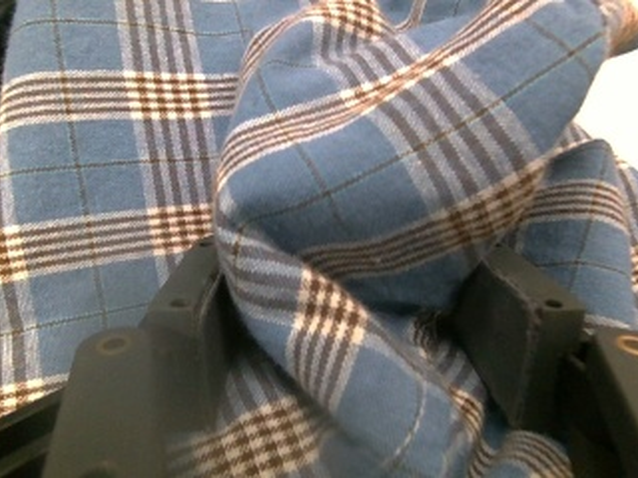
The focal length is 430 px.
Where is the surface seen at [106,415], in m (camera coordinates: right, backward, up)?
(-0.026, -0.053, -0.022)

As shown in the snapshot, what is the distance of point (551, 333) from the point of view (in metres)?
0.072

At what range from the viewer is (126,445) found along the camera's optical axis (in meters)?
0.049

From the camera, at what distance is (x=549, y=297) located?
7.4 centimetres

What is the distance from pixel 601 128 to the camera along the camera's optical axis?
15.7cm

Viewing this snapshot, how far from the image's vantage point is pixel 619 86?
0.540 ft

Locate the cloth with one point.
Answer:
(383, 150)

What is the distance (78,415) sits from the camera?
52 millimetres

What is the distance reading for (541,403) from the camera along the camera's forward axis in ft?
0.247

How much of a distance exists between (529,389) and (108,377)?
6.7 centimetres

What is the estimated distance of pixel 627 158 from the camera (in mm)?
151

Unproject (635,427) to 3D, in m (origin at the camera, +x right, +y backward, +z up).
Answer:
(0.039, -0.054, -0.023)
